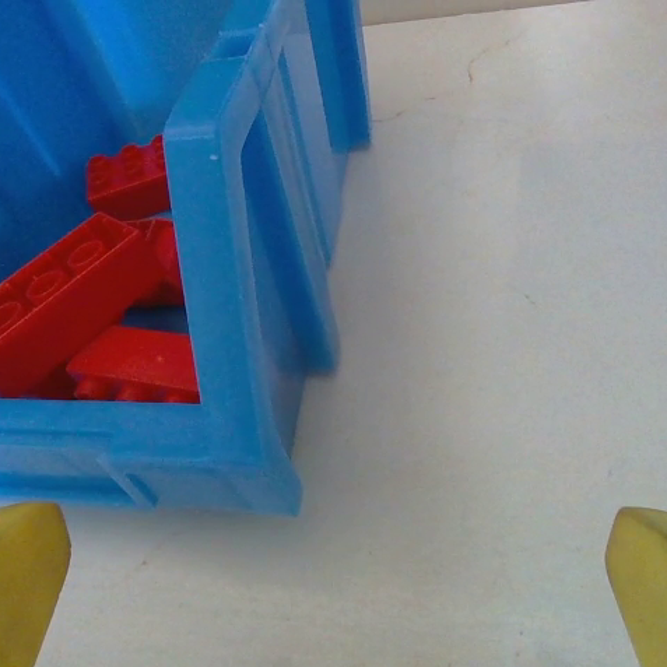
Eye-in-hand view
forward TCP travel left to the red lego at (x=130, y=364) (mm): 78
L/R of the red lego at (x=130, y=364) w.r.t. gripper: left
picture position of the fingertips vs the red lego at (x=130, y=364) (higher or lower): lower
